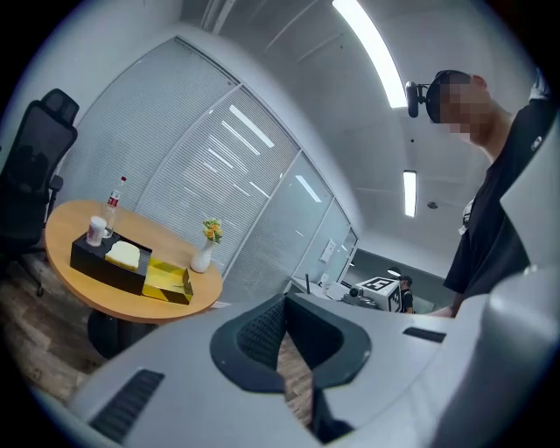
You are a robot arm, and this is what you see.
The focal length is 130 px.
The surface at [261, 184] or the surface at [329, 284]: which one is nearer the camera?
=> the surface at [261, 184]
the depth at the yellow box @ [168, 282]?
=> 0.42 meters
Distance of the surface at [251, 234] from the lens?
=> 1.53 meters
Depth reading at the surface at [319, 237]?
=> 2.32 meters
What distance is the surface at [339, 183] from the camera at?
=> 2.38 meters
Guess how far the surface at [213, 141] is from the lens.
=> 1.07 meters
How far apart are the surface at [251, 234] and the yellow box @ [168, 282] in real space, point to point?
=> 1.13 meters
